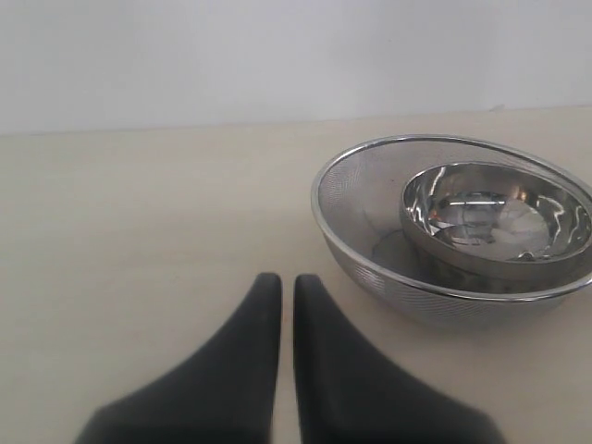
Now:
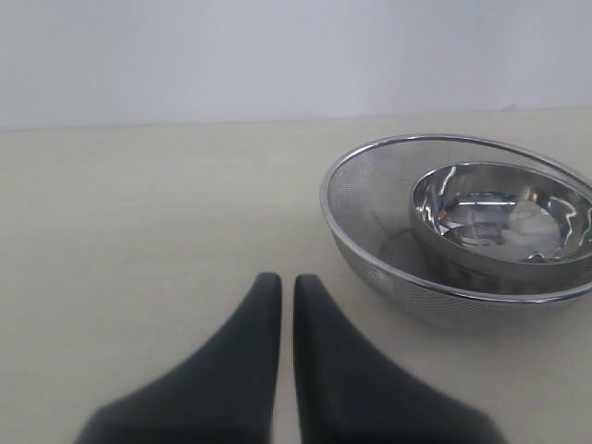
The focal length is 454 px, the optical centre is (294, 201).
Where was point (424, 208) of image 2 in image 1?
[414, 209]
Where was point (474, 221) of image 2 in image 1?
[464, 221]
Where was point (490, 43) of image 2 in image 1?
[478, 43]
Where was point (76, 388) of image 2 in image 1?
[67, 396]
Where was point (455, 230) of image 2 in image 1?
[446, 230]
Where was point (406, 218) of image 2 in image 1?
[397, 219]
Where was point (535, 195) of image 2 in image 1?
[523, 194]
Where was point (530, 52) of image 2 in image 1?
[517, 52]
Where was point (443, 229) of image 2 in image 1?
[434, 229]
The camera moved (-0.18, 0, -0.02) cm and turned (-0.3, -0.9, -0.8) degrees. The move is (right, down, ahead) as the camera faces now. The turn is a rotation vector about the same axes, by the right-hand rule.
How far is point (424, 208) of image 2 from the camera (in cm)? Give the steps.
Match in image 1: (414, 209)
Lens distortion: small
With the camera's turn undone = (414, 209) rotated by (0.3, 0.9, 0.8) degrees = (422, 208)
Disparity in x = 422 - 424 = -2 px, too small to triangulate
Depth ≈ 38.6 cm
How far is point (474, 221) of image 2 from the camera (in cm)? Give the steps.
Match in image 1: (464, 221)
Lens distortion: small
With the camera's turn undone = (464, 221) rotated by (0.3, 0.9, 0.8) degrees = (472, 221)
Disparity in x = 472 - 474 = -2 px, too small to triangulate
Depth ≈ 39.5 cm
